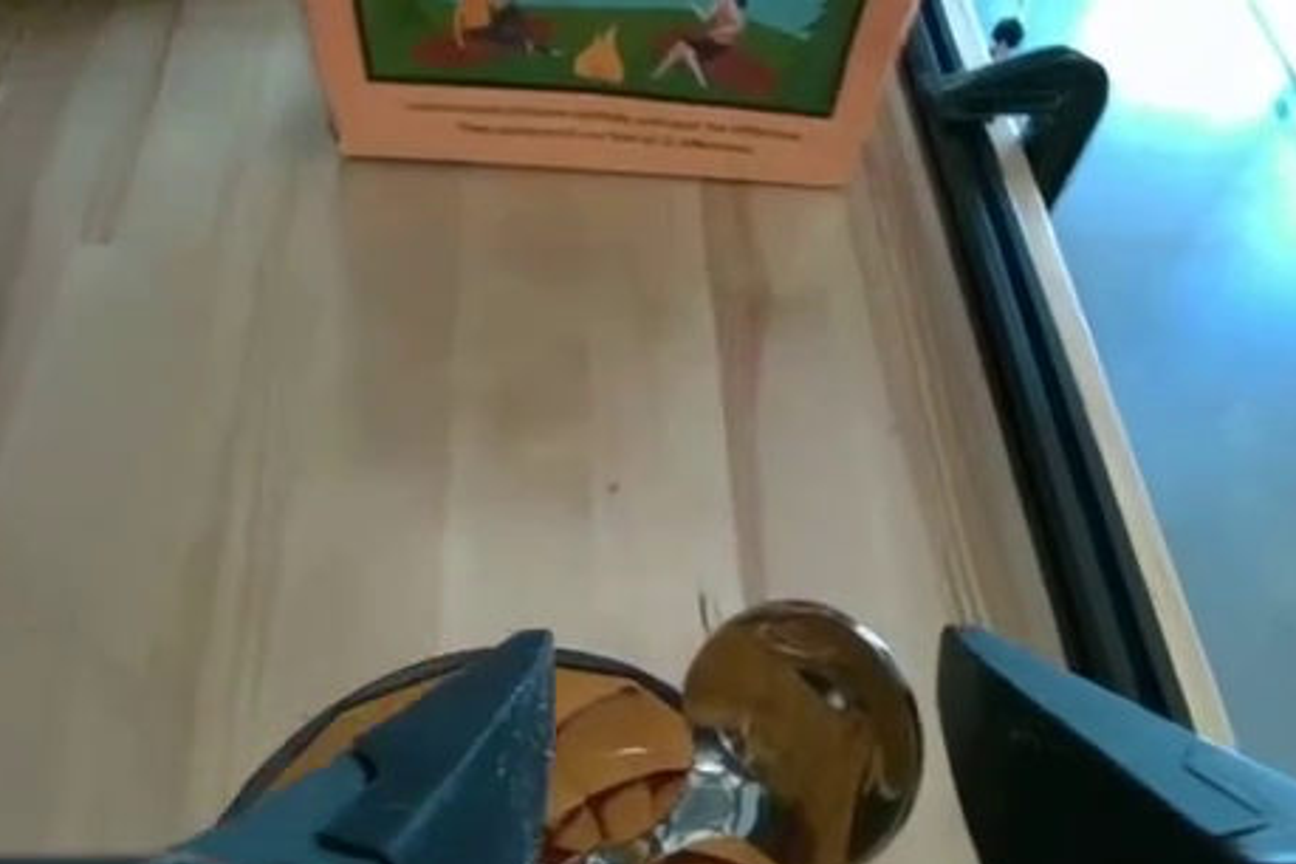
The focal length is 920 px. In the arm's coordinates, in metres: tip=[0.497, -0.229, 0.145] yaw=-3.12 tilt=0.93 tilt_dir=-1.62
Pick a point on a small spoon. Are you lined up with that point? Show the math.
Small spoon: pixel (794, 727)
Going straight down, the gripper lands at: (753, 670)
Offset right in the picture: about 0.005 m
Offset up in the picture: about -0.006 m
Picture right, in the arm's axes = (cos(yaw), sin(yaw)) = (cos(-3.12), sin(-3.12)) = (-1.000, -0.022)
Picture up, in the arm's axes = (-sin(yaw), cos(yaw)) = (0.022, -1.000)
Move = offset right * picture right + offset up * picture up = 0.005 * (-1.000, -0.022) + (-0.006) * (0.022, -1.000) = (-0.005, 0.006) m
Goal = tip + move = (0.497, -0.229) + (-0.005, 0.006) = (0.492, -0.223) m
Length of the move = sqrt((-0.005)^2 + 0.006^2) = 0.008 m
Lined up (within 0.02 m)? 0.008 < 0.02, so yes
